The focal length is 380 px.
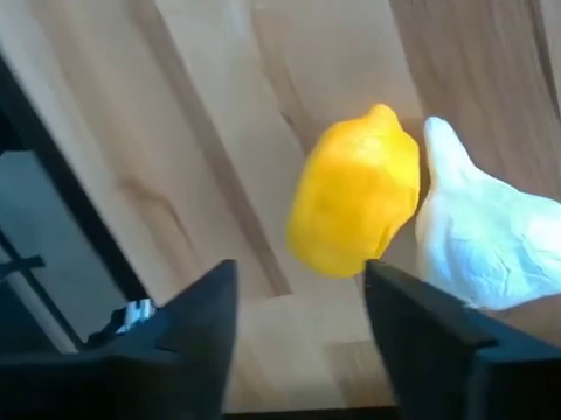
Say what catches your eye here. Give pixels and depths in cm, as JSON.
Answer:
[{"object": "yellow lemon", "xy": [355, 193], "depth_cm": 12.7}, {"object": "white garlic bulb", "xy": [499, 235], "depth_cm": 11.3}]

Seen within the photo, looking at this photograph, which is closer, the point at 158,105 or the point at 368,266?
the point at 368,266

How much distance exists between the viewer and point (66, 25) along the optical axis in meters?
0.173

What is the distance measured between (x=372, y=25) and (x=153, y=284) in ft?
0.604

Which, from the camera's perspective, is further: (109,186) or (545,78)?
(109,186)

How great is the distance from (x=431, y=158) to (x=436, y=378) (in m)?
0.090

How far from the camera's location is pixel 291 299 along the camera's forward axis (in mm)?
207

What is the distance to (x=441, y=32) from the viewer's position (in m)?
0.135

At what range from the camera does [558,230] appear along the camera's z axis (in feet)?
0.359

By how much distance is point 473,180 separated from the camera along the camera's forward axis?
0.129 m

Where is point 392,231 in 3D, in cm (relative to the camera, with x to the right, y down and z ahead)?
(3.9, 0.8, 13.3)

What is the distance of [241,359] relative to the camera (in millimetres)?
239

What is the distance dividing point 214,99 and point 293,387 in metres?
0.179

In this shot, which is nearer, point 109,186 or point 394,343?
point 394,343

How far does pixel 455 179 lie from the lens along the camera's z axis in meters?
0.129

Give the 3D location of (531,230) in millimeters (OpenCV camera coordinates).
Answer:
(72, 6, 110)

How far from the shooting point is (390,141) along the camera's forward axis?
5.03 inches

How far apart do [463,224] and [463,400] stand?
2.67 inches
